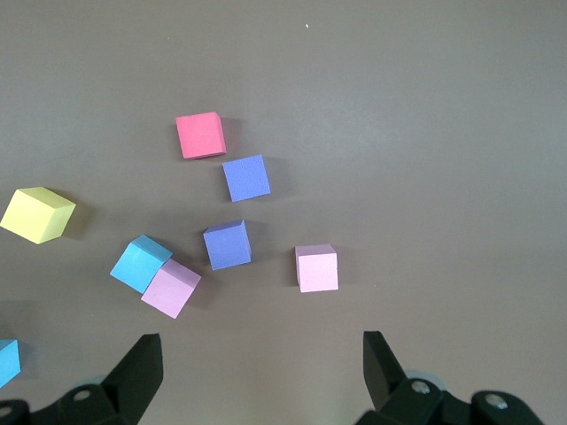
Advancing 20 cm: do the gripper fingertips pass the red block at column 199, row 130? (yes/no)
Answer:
no
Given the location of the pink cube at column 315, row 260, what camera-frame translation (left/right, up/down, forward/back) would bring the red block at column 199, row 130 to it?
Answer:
17.4 cm to the right, 19.6 cm down, 3.5 cm forward
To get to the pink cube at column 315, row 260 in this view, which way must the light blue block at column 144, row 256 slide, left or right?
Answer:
right
